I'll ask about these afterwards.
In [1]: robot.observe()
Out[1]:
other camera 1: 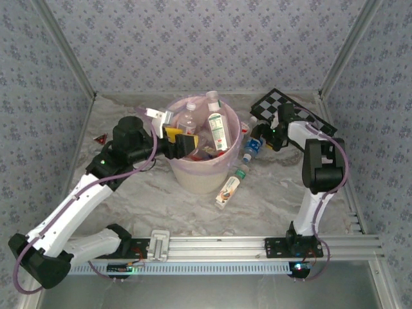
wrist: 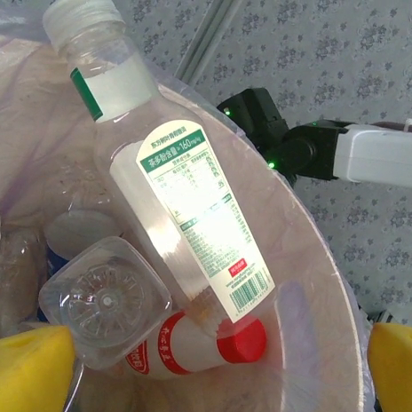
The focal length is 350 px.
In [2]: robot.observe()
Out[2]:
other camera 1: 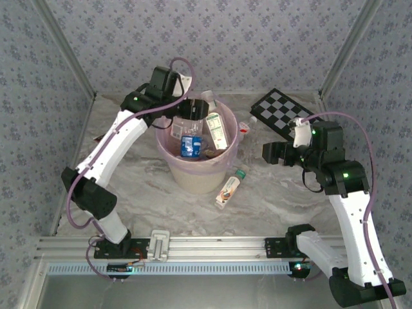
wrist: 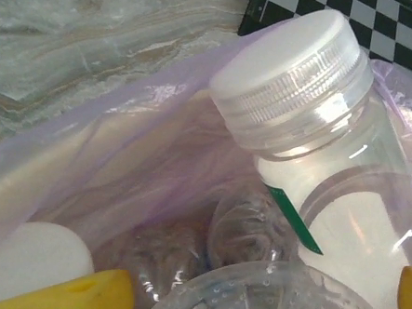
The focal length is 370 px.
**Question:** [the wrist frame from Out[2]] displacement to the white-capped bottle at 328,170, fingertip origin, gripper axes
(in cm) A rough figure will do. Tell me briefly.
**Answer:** 2 cm right, 2 cm up and 3 cm forward in the gripper frame.

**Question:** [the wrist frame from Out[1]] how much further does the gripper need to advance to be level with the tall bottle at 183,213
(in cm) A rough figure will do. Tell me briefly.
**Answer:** Roughly 10 cm ahead of the tips.

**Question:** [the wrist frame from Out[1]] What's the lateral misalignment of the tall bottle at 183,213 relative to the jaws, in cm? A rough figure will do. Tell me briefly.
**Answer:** 2 cm left.

